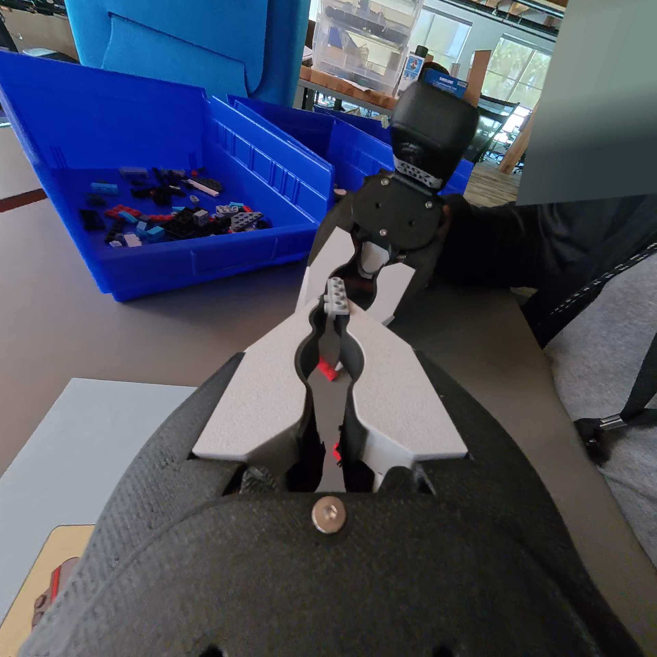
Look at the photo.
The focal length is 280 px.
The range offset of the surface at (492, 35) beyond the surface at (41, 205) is 180 in.
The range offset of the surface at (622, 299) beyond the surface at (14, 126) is 3 in.
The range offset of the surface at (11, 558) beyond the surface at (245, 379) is 1 in.
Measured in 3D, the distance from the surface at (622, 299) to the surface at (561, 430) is 5 in.
